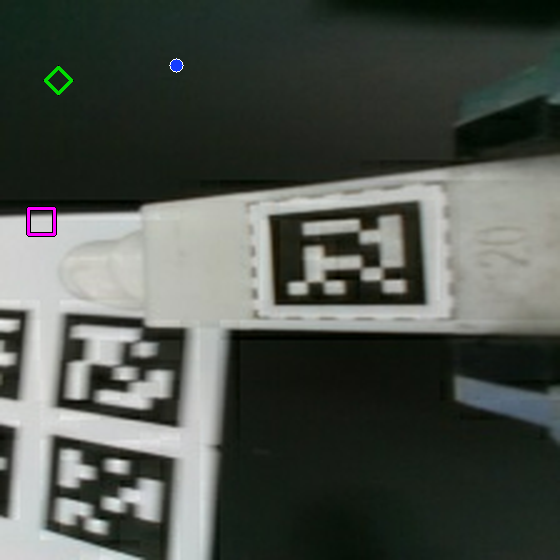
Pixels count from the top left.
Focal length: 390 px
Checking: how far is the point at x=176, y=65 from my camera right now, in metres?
0.186
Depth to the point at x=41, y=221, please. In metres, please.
0.208
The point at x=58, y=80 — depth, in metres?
0.210
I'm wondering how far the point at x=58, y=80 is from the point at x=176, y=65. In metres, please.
0.045
